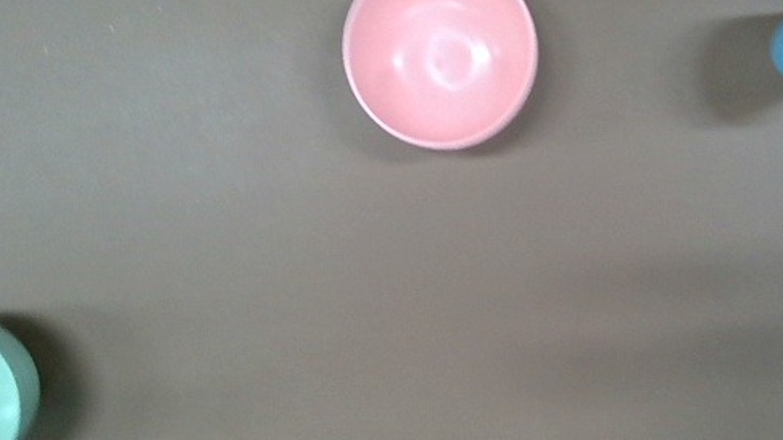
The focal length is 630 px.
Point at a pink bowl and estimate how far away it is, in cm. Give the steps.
Position in the image: (437, 33)
Edge pixels: (343, 49), (537, 49)
Apparent size = 537 - 343 = 194 px
Physical size: about 13.7 cm
Distance = focal length * physical size / apparent size = 630 * 13.7 / 194 = 44.5 cm
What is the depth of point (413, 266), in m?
0.513
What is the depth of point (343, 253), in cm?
51.3
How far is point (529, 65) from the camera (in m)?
0.443
